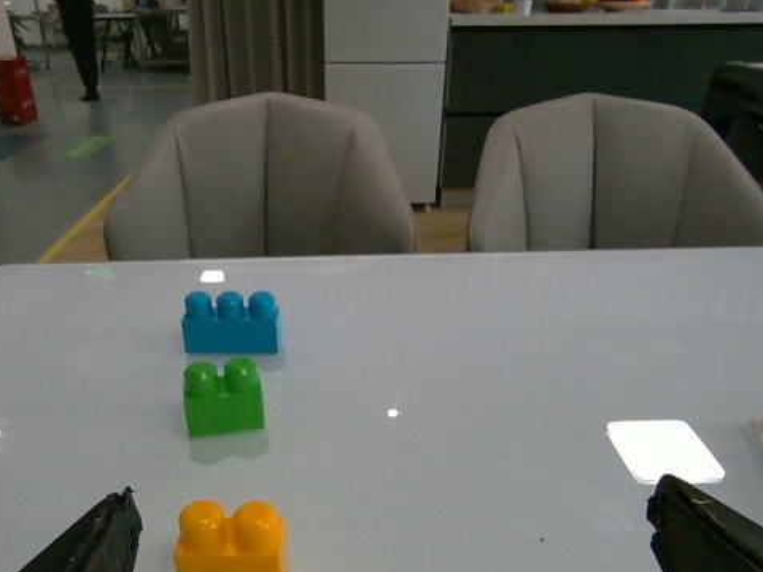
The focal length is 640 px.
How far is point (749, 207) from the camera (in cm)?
95.6
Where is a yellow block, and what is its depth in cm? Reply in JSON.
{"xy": [232, 548], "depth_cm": 36.8}
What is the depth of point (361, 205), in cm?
98.4
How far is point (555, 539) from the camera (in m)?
0.424
